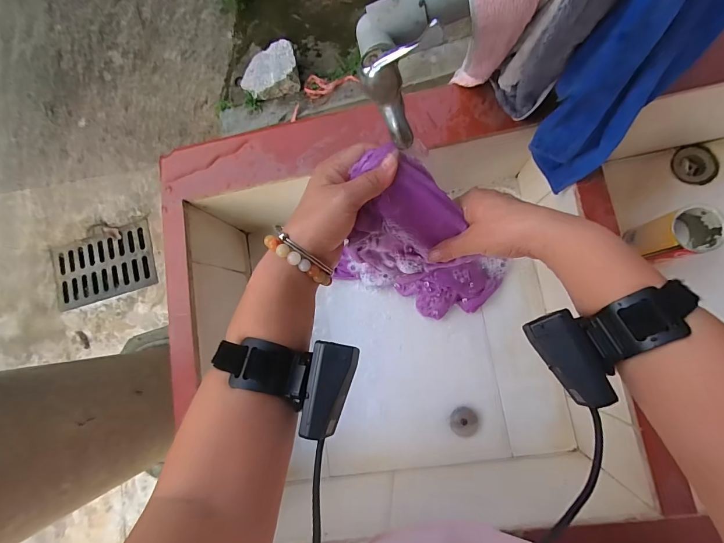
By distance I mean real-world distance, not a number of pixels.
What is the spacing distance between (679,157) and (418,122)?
18.35 inches

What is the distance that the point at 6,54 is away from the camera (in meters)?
1.677

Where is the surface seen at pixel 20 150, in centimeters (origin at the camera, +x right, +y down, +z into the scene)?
(-157.9, -56.1, 163.3)

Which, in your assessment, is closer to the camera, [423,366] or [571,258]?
[571,258]

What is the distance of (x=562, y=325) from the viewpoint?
254mm

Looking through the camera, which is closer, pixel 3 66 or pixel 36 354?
pixel 36 354

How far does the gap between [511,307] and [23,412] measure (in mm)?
792

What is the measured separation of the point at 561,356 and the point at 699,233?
0.419m

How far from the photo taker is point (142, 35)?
157.1 centimetres

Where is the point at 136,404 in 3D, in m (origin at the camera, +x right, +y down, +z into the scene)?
(-0.475, 0.280, 0.743)

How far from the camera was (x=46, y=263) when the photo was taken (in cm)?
154.8

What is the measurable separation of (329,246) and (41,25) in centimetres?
227.5

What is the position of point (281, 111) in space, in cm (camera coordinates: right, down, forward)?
(-31.1, -62.0, 137.1)

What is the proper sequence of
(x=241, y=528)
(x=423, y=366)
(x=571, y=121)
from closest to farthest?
(x=241, y=528)
(x=571, y=121)
(x=423, y=366)

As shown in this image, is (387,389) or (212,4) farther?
(212,4)

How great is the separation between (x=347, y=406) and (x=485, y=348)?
25.1 centimetres

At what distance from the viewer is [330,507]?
1.629ft

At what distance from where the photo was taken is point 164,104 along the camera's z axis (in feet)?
5.068

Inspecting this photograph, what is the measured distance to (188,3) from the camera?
63.15 inches

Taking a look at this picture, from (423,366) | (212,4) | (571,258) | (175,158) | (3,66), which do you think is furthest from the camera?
(3,66)

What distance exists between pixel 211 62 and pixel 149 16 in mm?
385

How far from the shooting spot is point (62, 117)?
1.603 m

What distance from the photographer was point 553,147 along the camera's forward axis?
1.399 feet
